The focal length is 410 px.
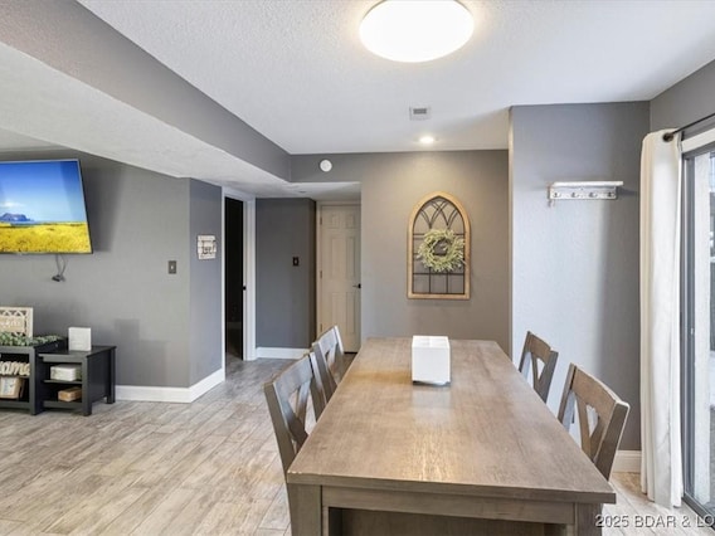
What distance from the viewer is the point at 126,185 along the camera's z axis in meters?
3.80

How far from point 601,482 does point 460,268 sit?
9.53ft

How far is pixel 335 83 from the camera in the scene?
7.67 ft

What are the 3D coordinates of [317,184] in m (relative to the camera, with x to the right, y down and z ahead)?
(-0.40, -0.85, 4.16)

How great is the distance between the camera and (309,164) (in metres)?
4.09

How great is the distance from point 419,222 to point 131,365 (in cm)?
302

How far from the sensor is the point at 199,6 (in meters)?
1.60

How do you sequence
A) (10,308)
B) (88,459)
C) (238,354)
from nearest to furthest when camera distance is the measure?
(88,459), (10,308), (238,354)

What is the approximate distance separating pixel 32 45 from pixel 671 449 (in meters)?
3.42

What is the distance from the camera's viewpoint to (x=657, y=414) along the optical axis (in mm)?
2216

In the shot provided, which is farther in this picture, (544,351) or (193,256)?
(193,256)

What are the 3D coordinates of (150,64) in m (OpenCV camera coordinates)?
(-1.00, -0.98, 2.01)

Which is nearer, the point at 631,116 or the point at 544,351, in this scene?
the point at 544,351

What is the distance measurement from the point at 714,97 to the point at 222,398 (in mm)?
4163

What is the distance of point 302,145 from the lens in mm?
3733

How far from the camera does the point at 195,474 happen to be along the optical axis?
2.56m

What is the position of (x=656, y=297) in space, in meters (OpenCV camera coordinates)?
(1.67, 0.17, 2.21)

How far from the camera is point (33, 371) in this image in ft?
11.6

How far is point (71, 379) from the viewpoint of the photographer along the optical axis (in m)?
3.53

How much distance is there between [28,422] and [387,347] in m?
3.12

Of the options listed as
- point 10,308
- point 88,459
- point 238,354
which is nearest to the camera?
point 88,459

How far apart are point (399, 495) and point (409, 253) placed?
9.64 ft

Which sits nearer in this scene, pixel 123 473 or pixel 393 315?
pixel 123 473
